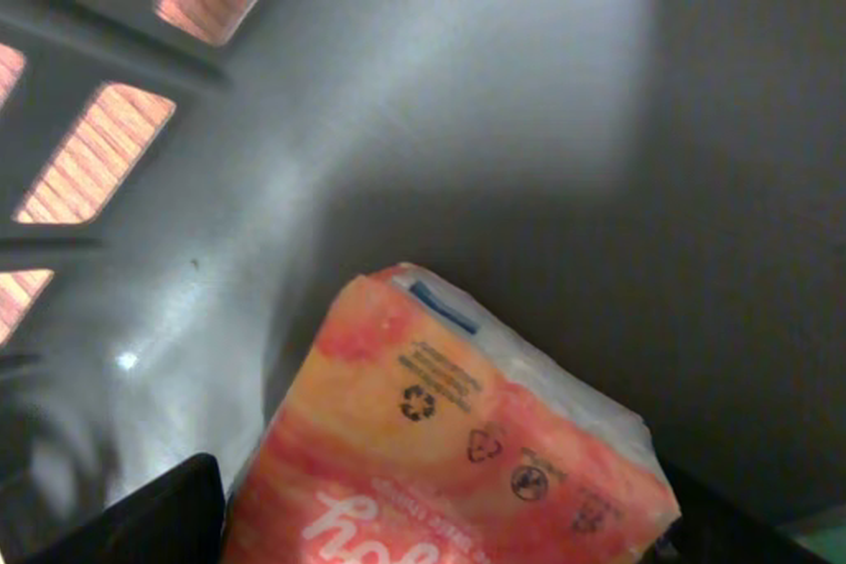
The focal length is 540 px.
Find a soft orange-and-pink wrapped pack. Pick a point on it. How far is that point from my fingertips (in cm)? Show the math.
Where the fingertips would meet: pixel (416, 485), depth ≈ 9.5 cm
Soft orange-and-pink wrapped pack: pixel (451, 461), depth ≈ 6.8 cm
Forward = object depth − fingertip depth = 6.8 − 9.5 = -2.7 cm
Right of the fingertips ≈ 0.5 cm
Down from the fingertips ≈ -1.3 cm
Straight-line distance = √(forward² + right² + down²) = √((-2.7)² + 0.5² + (-1.3)²) = 3.0 cm
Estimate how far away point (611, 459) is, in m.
0.07
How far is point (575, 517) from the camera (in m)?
0.07
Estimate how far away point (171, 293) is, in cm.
10.1
